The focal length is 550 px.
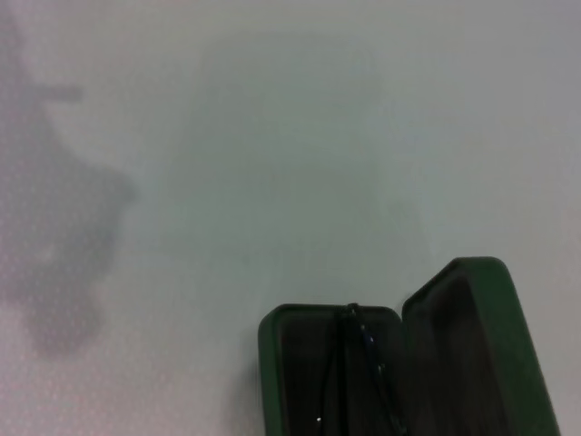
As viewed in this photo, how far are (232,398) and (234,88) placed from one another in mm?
161

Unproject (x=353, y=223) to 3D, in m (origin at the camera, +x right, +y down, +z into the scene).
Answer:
(0.030, 0.002, 0.290)

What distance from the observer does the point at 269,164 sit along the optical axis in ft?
0.94

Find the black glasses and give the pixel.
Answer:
(369, 342)

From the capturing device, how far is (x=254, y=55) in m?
0.32

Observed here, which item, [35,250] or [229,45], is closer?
[35,250]

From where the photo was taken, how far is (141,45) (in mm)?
287

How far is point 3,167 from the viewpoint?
0.764 feet

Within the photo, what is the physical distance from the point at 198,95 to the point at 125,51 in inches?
1.65

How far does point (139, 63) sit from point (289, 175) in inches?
3.74

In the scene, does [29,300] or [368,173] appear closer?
[29,300]

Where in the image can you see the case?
(399, 364)

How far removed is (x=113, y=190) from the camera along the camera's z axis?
24.6 cm

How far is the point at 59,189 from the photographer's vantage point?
238 mm

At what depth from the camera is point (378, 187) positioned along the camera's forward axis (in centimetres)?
30.7

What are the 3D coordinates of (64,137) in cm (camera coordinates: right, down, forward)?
(-10.4, -3.7, 24.9)

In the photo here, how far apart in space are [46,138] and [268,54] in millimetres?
135

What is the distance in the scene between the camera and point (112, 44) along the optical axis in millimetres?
280
